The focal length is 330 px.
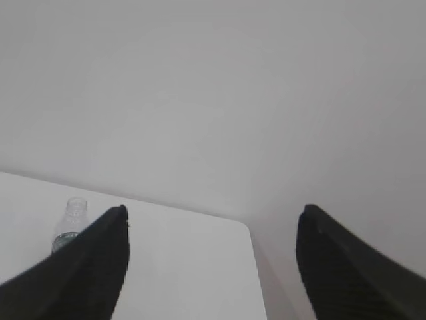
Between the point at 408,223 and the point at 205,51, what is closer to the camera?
the point at 205,51

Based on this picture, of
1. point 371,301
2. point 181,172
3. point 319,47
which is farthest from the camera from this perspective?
point 181,172

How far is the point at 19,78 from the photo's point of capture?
67.1 centimetres

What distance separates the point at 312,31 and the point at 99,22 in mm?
401

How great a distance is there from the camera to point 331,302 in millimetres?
96

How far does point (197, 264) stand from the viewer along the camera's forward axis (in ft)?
2.313

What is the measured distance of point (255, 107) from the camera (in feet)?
2.306

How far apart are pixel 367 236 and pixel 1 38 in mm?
949

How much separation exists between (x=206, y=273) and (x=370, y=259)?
653 mm

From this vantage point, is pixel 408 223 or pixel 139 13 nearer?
pixel 139 13

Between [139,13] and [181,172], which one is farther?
[181,172]

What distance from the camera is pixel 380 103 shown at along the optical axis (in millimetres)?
688

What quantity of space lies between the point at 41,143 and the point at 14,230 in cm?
20.5

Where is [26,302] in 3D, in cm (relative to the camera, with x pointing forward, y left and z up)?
(7.0, 4.0, -3.3)

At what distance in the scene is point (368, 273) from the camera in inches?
3.15

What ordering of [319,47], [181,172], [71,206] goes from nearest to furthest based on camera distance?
[71,206]
[319,47]
[181,172]

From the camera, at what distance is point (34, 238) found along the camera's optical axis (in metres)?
0.638

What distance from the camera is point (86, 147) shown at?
2.487ft

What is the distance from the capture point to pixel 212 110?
711 millimetres

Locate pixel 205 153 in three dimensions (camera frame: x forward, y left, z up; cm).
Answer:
(76.7, 2.2, -1.2)

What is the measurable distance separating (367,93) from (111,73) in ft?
1.728

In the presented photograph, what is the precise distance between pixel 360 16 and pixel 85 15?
50.5 cm

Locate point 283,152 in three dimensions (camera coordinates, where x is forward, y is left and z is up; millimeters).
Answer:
(756, -159, -10)
